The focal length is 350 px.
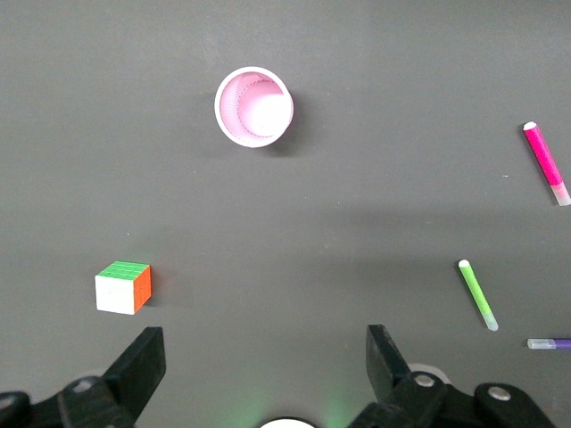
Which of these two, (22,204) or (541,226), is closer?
(541,226)

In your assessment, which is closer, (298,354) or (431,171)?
(431,171)

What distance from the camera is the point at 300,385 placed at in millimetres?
622

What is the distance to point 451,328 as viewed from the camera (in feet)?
1.85

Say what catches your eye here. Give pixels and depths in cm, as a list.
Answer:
- pink cup (254, 107): 49.2 cm
- pink marker (545, 163): 47.5 cm

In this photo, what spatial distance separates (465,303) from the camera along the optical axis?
55.1 cm

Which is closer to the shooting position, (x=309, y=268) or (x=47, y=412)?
(x=47, y=412)

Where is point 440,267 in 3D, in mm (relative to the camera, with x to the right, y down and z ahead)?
(237, 78, 537)

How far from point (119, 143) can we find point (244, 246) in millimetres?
249

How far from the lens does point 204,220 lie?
54.9 cm

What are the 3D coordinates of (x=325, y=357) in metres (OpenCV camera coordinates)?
(0.064, 0.243, 0.600)

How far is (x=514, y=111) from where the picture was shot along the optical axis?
46.7 centimetres

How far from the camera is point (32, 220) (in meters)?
0.57

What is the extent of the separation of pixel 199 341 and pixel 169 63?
0.46 metres

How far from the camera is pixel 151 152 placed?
1.727 ft

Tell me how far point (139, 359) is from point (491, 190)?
20.42 inches

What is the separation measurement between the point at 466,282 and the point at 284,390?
0.37 metres

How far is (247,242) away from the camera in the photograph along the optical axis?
1.816 feet
